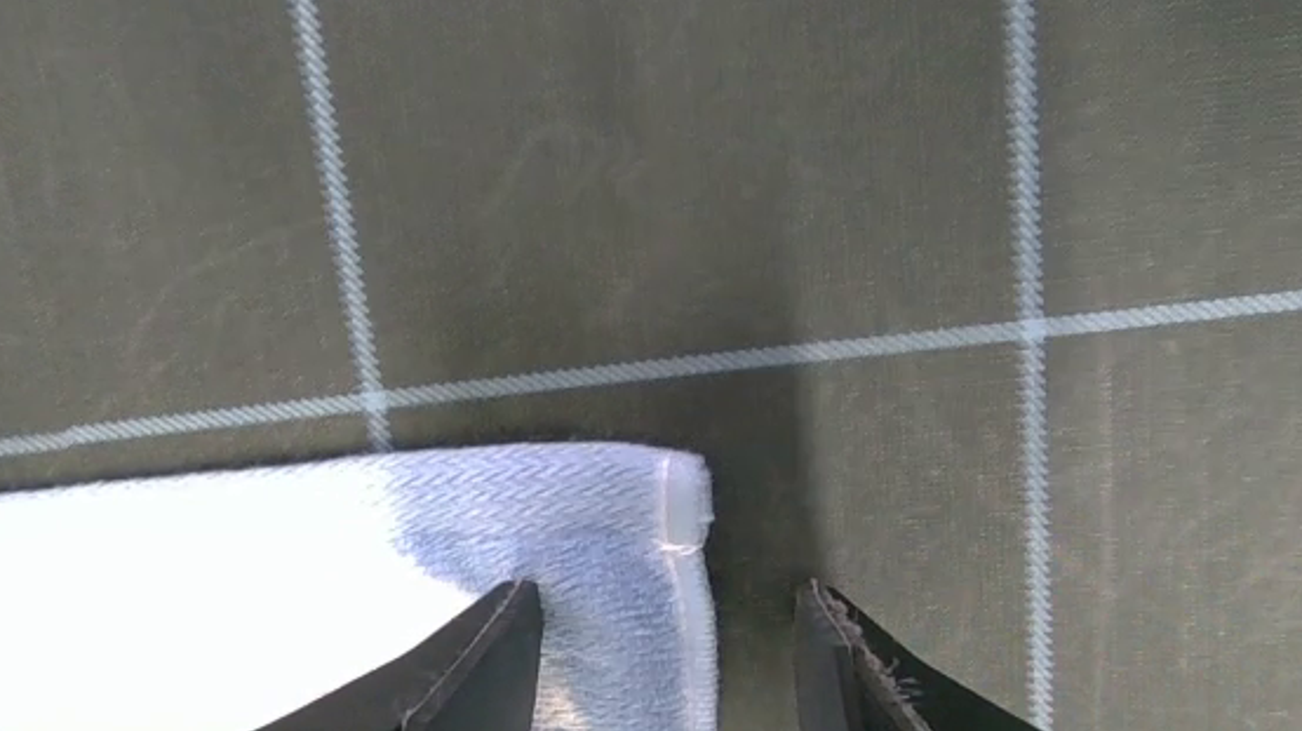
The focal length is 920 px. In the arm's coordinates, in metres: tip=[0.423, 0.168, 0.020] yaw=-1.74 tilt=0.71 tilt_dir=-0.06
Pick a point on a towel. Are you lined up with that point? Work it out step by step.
Towel: at (125, 624)
Going straight down, the gripper lands at: (663, 610)
Offset right in the picture ≈ -0.094 m
Offset up in the picture ≈ -0.006 m
Picture right, in the arm's axes = (cos(yaw), sin(yaw)) = (cos(-1.74), sin(-1.74)) = (-0.168, -0.986)
Picture up, in the arm's axes = (-sin(yaw), cos(yaw)) = (0.986, -0.168)
Move = offset right * picture right + offset up * picture up = -0.094 * (-0.168, -0.986) + (-0.006) * (0.986, -0.168) = (0.010, 0.094) m
Goal = tip + move = (0.423, 0.168) + (0.010, 0.094) = (0.433, 0.262) m
Distance to move = sqrt(0.010^2 + 0.094^2) = 0.095 m
Lined up (within 0.02 m)? 0.095 >= 0.02, so no
